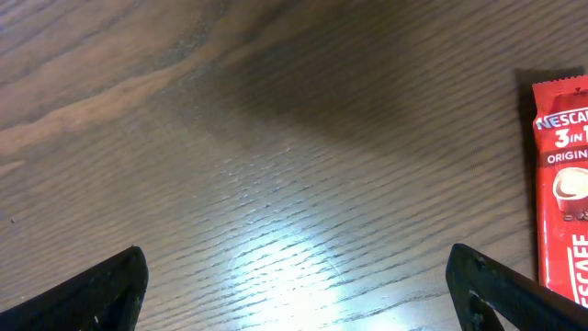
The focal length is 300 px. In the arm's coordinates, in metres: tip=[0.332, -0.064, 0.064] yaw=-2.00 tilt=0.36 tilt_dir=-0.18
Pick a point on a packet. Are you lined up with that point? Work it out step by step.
Packet: at (560, 124)
Going straight down, the gripper lands at: (303, 215)
Offset right in the picture ≈ 0.122 m
Offset up in the picture ≈ 0.051 m
Picture right, in the arm's axes = (cos(yaw), sin(yaw)) = (cos(-2.00), sin(-2.00)) = (-0.416, -0.909)
Picture up, in the arm's axes = (-sin(yaw), cos(yaw)) = (0.909, -0.416)
Move = offset right × picture right + offset up × picture up = 0.122 × (-0.416, -0.909) + 0.051 × (0.909, -0.416) = (-0.004, -0.132) m
Target = tip + move = (0.332, -0.064) + (-0.004, -0.132) = (0.328, -0.196) m
Distance to move = √((-0.004)² + (-0.132)²) = 0.132 m
Lined up (within 0.02 m)? 0.132 ≥ 0.02, so no
